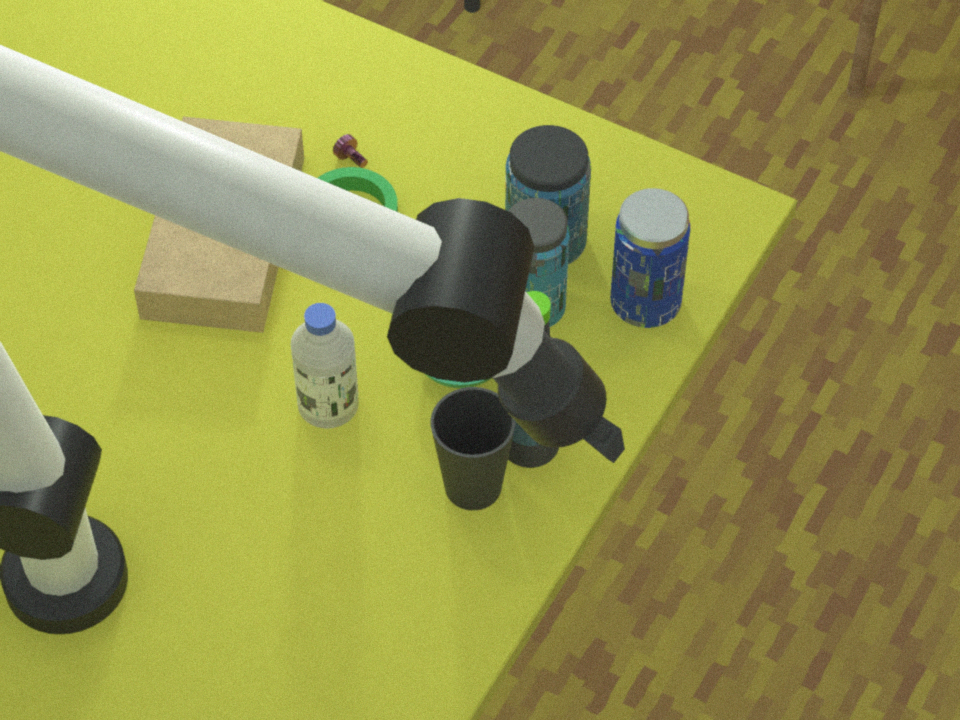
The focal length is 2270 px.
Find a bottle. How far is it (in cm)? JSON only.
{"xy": [324, 368], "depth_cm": 219.8}
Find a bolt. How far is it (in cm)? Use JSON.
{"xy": [349, 150], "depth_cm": 247.0}
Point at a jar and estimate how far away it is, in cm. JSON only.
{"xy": [650, 258], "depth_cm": 225.4}
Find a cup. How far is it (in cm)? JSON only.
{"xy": [472, 434], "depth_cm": 222.1}
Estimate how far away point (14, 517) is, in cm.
199.3
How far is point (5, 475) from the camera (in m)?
1.965
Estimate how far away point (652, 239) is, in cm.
223.7
